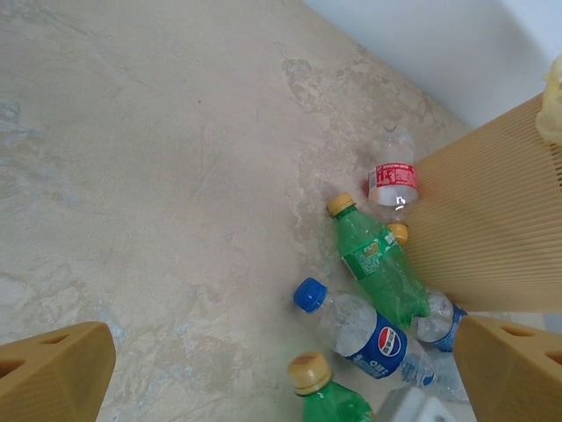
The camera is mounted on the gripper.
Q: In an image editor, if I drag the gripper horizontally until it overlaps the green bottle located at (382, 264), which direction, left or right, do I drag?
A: Right
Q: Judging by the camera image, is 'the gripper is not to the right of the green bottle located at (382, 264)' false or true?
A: True
